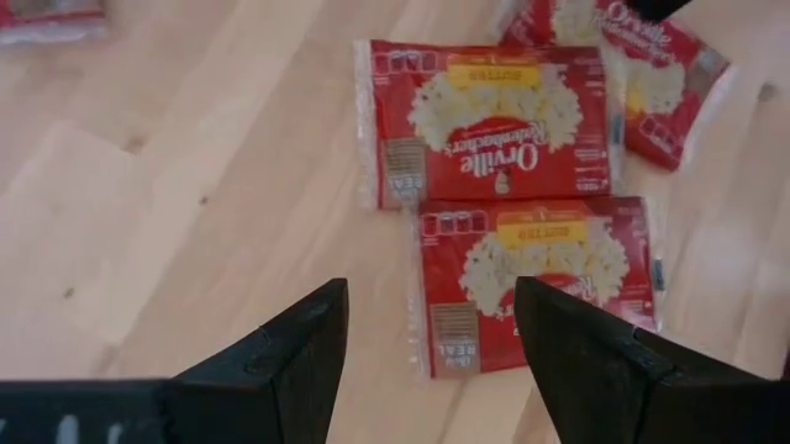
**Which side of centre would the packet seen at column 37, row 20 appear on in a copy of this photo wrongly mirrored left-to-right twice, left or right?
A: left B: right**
A

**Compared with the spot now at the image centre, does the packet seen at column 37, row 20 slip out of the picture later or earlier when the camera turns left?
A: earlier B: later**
B

